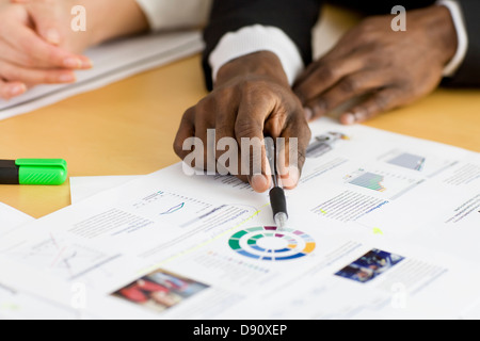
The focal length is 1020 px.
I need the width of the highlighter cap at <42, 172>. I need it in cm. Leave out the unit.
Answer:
1.9
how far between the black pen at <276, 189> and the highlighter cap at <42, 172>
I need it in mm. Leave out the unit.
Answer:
175
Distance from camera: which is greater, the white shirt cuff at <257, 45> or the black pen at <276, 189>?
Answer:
white shirt cuff
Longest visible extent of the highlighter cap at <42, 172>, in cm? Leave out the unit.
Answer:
3.6
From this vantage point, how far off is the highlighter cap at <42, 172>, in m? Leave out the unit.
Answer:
0.754
